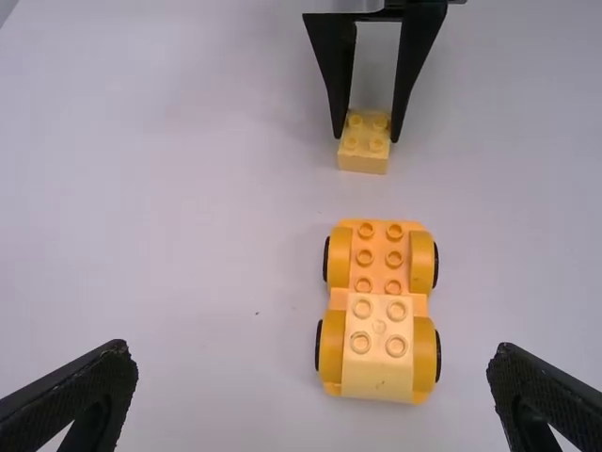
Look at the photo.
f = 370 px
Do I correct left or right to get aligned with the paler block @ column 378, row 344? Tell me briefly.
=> right
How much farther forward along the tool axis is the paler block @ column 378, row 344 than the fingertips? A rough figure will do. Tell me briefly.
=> About 57 mm.
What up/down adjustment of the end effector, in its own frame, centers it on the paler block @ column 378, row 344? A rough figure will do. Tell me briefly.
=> You'd move 47 mm down.
